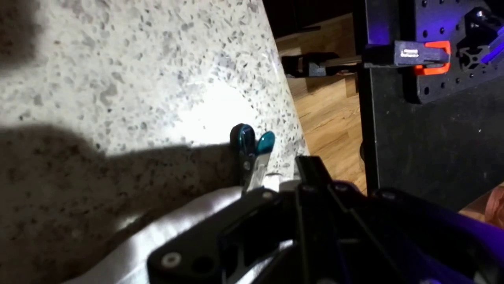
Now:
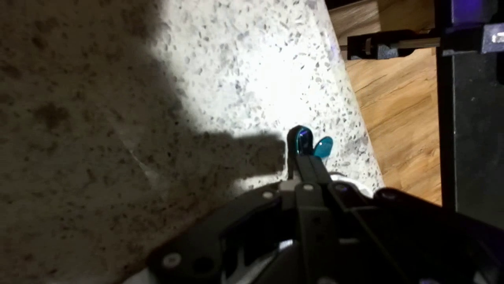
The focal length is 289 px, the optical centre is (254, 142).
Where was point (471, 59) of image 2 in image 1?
[384, 78]
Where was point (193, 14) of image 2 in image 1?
out of view
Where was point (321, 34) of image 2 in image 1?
[262, 36]
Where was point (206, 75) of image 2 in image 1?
[147, 61]
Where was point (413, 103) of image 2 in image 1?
[334, 138]
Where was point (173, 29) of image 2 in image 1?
[112, 8]
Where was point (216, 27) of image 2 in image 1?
[160, 14]
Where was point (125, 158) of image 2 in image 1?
[41, 150]
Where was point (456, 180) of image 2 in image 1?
[379, 186]
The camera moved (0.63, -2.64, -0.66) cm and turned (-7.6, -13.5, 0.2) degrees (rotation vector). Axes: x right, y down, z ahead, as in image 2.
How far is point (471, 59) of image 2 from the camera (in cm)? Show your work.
Match in image 1: (384, 78)
Lens distortion: small
With the camera's turn undone = (384, 78) rotated by (7.6, 13.5, -0.2) degrees = (486, 22)
Shift in y = 22 - 59 = -37 px
Pixels from centre = 22 - 142 = -120 px
Depth = (focal length × move down - pixels from centre × move ahead) / shift = (289 × (-2.64) - (-120) × (-0.66)) / (-37) = (-762.96 - 79.2) / (-37) = -842.16 / (-37) = 22.8 cm
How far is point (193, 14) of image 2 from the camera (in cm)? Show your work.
Match in image 1: out of view, so can't triangulate
Depth by eye ≈ 15.5 cm
